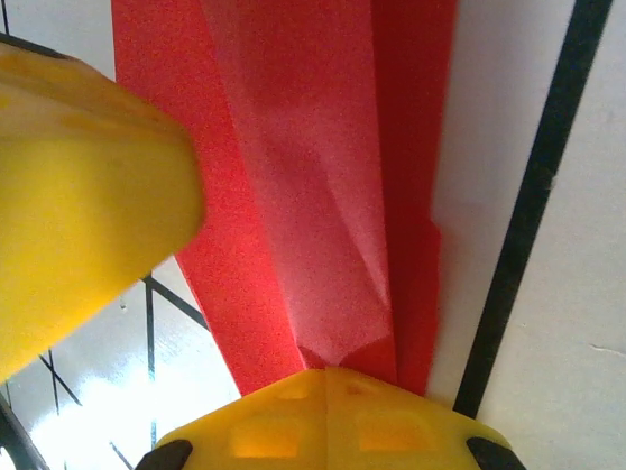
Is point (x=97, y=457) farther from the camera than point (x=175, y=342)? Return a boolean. True
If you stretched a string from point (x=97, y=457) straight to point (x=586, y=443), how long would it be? 8.9 in
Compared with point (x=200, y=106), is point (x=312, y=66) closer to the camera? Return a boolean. True
